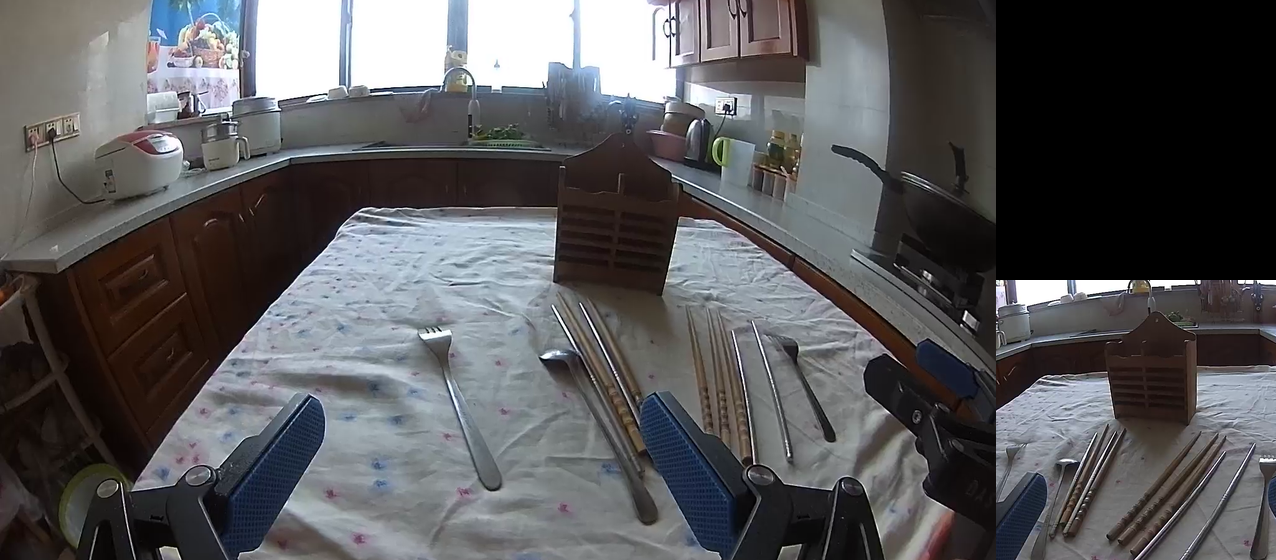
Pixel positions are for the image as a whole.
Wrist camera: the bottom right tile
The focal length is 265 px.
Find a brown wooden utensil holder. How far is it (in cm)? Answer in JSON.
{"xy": [1152, 371], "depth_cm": 43.0}
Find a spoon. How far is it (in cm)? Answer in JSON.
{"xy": [1053, 510], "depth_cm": 25.3}
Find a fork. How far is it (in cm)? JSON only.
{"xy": [1006, 476], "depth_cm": 31.1}
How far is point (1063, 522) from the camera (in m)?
0.236
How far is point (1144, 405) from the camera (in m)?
0.459
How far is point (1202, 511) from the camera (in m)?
0.246
